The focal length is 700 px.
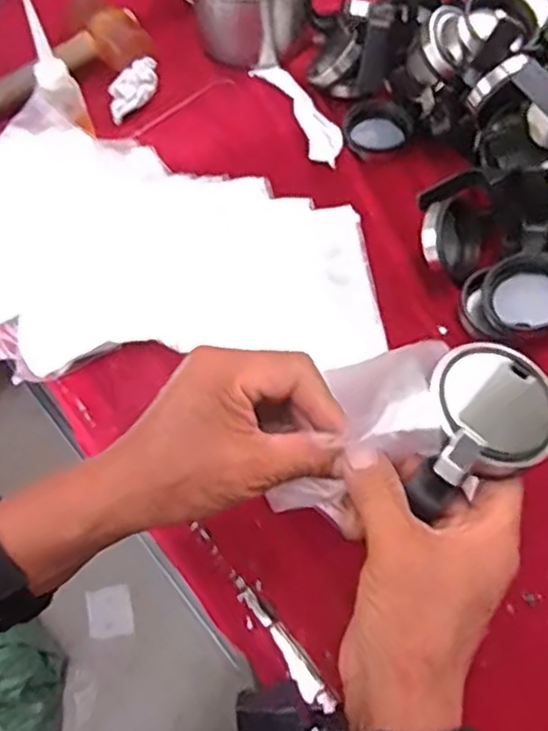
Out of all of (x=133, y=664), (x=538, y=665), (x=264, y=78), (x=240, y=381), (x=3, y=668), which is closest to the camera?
(x=240, y=381)

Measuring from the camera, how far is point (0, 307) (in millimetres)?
615

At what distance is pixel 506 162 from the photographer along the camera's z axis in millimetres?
652

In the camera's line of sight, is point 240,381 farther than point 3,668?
No

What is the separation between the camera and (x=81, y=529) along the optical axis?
0.356 metres

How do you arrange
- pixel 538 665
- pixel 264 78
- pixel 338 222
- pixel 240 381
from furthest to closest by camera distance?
pixel 264 78, pixel 338 222, pixel 538 665, pixel 240 381

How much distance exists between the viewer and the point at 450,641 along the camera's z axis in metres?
0.314

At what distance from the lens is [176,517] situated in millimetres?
357

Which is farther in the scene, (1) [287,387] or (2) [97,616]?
(2) [97,616]

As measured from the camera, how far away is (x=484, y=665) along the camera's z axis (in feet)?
1.589

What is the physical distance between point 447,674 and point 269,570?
0.223 m

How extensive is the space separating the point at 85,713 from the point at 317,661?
0.820m

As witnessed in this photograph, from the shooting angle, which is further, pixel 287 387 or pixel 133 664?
pixel 133 664

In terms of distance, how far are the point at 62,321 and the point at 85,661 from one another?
2.626 feet

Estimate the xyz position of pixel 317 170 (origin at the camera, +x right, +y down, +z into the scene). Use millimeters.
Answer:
(45, -202, 726)

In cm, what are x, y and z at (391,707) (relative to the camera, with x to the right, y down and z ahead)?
(5.1, 15.0, 31.0)

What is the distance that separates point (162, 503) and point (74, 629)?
0.995 meters

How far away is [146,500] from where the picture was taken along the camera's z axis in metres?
0.354

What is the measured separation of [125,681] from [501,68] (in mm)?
1044

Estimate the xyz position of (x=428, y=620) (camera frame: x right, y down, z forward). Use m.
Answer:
(0.068, 0.112, 0.310)

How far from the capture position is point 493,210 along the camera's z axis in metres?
0.646

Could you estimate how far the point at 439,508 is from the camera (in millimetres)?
360

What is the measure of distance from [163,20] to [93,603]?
0.950 metres
